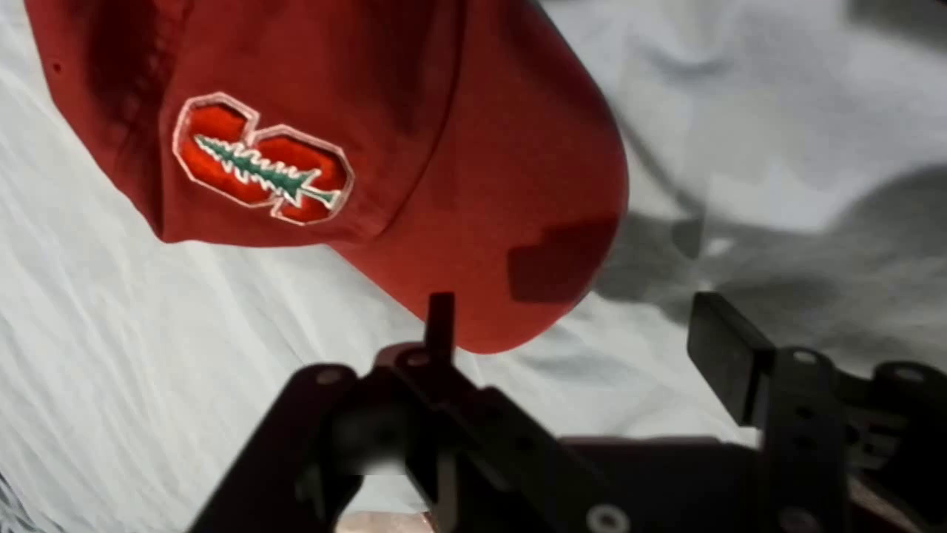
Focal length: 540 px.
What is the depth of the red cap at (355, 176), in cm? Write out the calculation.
Real span: about 18.6 cm
Edge pixels: (108, 176), (627, 176)
Span in pixels = 627 - 108 = 519 px
Distance = focal length * real span / span in pixels = 540 * 18.6 / 519 = 19.4 cm
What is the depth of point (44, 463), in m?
0.678
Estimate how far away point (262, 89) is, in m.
0.168
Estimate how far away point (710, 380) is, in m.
0.151
